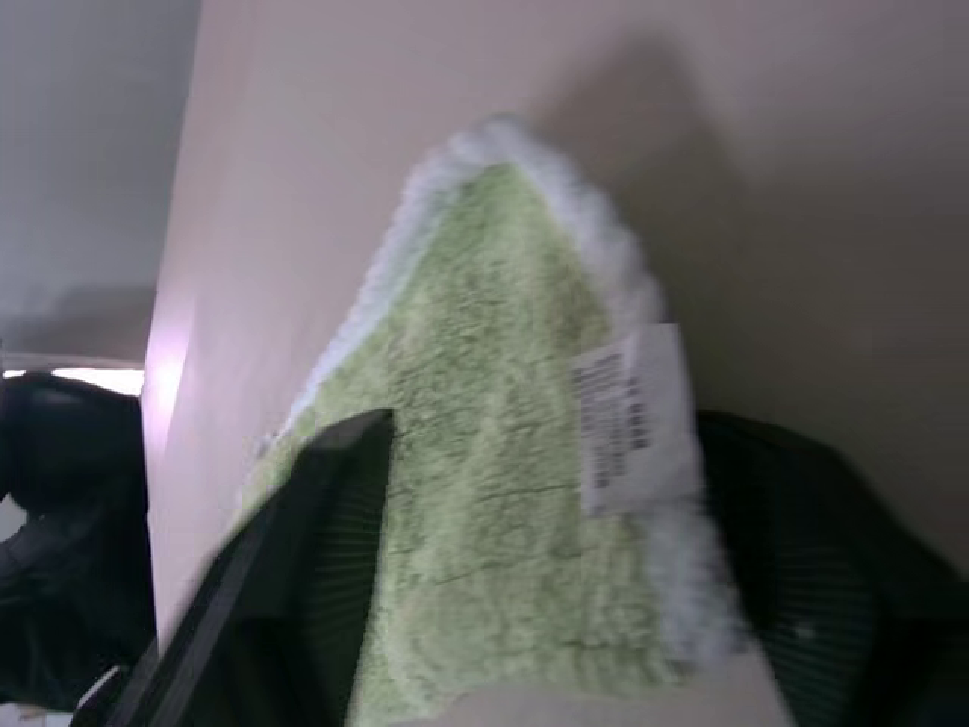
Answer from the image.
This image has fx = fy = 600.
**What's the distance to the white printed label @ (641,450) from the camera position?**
Around 7.6 centimetres.

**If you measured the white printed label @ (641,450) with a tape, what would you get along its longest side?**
Around 2.3 centimetres.

